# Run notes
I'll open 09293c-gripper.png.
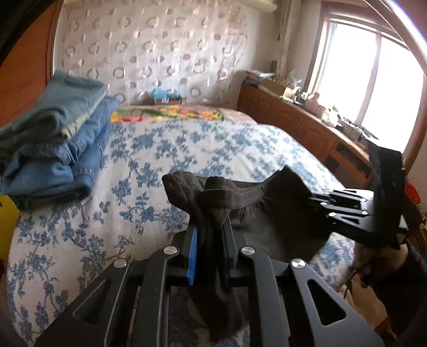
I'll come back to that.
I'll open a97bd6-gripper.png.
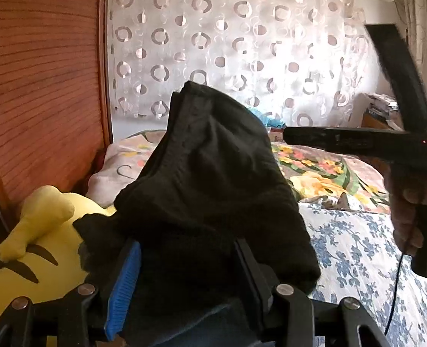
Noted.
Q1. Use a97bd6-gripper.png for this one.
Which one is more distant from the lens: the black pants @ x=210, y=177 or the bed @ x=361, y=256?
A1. The bed

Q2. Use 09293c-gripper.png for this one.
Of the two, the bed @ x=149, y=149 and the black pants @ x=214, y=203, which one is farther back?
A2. The bed

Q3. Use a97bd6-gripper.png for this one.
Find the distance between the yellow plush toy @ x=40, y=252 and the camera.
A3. 0.282 meters

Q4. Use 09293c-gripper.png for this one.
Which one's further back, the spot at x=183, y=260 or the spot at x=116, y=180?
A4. The spot at x=116, y=180

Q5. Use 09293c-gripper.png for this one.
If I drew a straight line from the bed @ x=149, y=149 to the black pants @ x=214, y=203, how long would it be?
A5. 0.208 meters

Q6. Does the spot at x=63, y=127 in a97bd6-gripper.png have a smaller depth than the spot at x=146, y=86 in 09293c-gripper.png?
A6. Yes

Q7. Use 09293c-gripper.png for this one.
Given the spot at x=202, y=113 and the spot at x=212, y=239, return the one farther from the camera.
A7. The spot at x=202, y=113

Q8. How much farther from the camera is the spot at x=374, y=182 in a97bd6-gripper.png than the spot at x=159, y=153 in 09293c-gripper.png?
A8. 0.772 meters

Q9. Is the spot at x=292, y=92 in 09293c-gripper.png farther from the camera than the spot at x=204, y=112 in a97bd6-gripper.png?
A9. Yes

